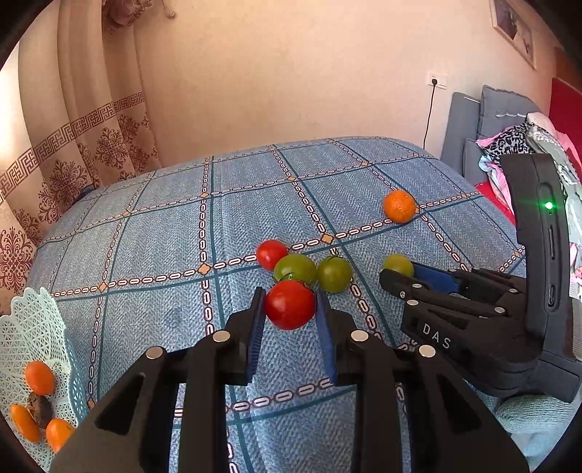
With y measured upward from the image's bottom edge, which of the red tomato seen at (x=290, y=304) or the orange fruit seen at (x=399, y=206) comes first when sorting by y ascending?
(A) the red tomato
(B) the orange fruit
A
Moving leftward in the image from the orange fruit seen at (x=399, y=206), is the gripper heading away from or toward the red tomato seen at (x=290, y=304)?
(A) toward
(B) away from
A
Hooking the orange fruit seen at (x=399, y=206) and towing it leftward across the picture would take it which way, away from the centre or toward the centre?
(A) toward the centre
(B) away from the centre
A
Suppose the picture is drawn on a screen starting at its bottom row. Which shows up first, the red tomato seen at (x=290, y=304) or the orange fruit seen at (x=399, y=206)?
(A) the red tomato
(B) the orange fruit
A
